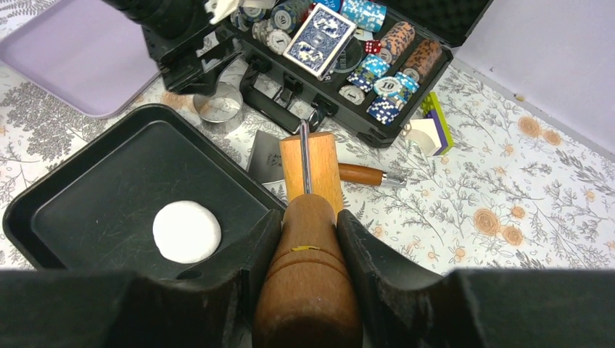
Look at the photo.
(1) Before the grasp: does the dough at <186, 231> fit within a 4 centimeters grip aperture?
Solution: nope
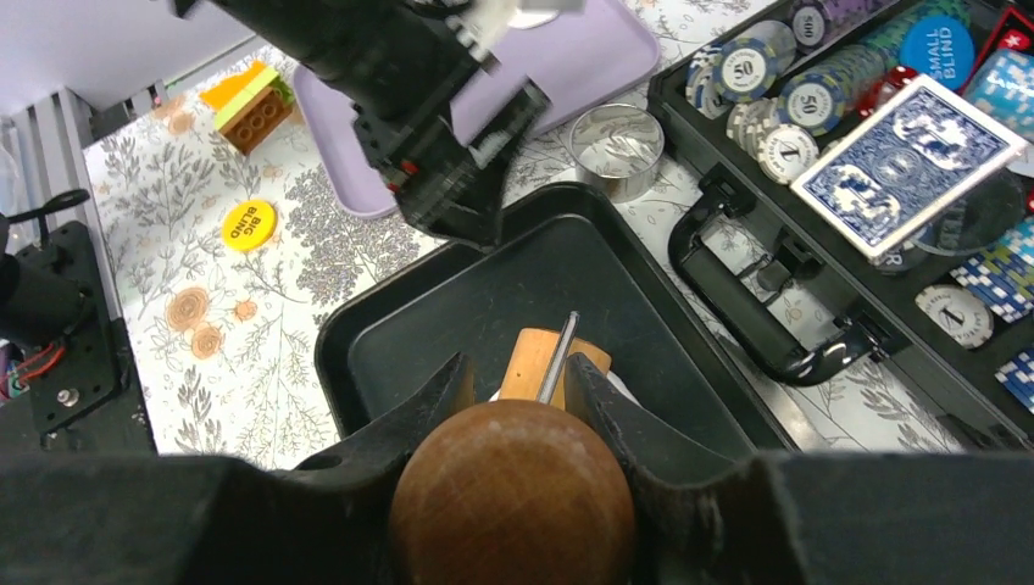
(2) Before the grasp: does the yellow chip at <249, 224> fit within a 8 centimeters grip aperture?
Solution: yep
